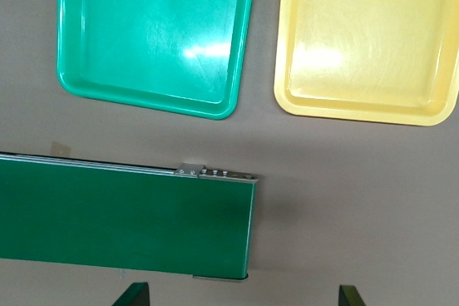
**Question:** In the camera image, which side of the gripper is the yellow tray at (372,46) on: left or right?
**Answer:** right

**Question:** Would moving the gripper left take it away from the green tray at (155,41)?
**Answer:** No

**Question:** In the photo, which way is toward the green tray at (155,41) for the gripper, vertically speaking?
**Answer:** up

